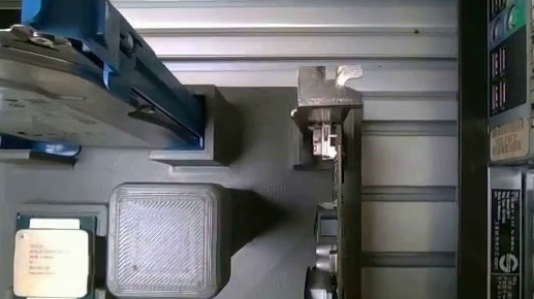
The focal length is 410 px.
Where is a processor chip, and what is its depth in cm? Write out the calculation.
Pixel: (52, 257)
Edge pixels: (13, 263), (89, 263)
Size in pixels = 89 - 13 = 76 px
True size: about 4.2 cm
Depth = focal length * true size / size in pixels = 410 * 4.2 / 76 = 22.7 cm
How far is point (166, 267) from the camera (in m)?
0.10
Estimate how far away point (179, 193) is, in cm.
10.0
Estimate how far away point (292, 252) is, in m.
0.24
